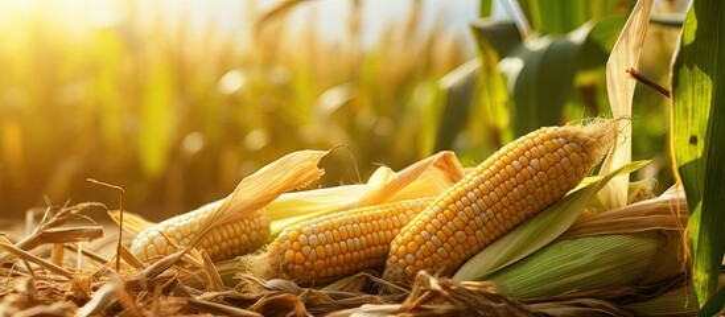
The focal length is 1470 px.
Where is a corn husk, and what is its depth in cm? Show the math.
Location: (605, 251)
Edges: (489, 280), (684, 222)
Span in pixels = √((684 − 489)² + (280 − 222)²) = 203 px
Real span ≈ 14.1 cm
Distance from the camera = focal length × real span ÷ span in pixels = 1470 × 14.1 ÷ 203 = 102.1 cm
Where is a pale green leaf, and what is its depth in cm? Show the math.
Location: (535, 230)
Edges: (454, 279), (647, 161)
Span in pixels = √((647 − 454)² + (279 − 161)²) = 226 px
Real span ≈ 15.9 cm
Distance from the camera = focal length × real span ÷ span in pixels = 1470 × 15.9 ÷ 226 = 103.4 cm
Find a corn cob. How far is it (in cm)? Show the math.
Location: (498, 197)
Edges: (384, 274), (614, 120)
Span in pixels = √((614 − 384)² + (274 − 120)²) = 277 px
Real span ≈ 19.4 cm
Distance from the camera = focal length × real span ÷ span in pixels = 1470 × 19.4 ÷ 277 = 103.0 cm
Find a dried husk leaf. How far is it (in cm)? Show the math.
Location: (369, 193)
Edges: (271, 217), (461, 169)
Span in pixels = √((461 − 271)² + (217 − 169)²) = 196 px
Real span ≈ 15.8 cm
Distance from the camera = focal length × real span ÷ span in pixels = 1470 × 15.8 ÷ 196 = 118.5 cm
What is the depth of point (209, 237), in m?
1.14
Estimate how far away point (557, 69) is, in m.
1.52
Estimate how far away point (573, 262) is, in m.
1.01
